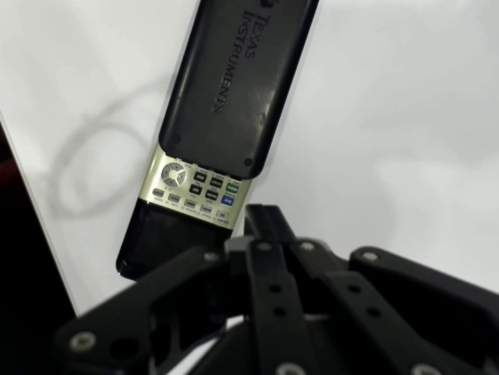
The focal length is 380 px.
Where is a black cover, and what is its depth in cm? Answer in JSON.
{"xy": [248, 34], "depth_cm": 27.1}
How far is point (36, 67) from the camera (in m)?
0.285
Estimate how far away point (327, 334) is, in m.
0.090
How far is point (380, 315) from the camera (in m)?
0.087
